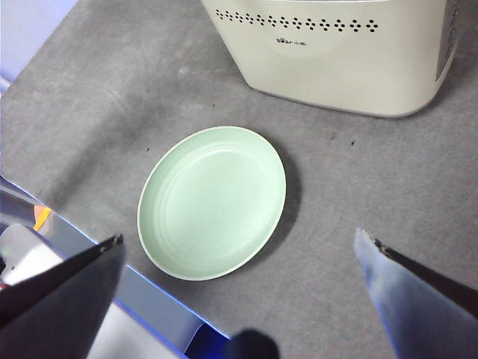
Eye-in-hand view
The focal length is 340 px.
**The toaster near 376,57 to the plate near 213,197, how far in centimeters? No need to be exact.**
24

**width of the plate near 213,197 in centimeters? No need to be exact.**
20

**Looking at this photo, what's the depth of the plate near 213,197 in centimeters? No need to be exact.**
43

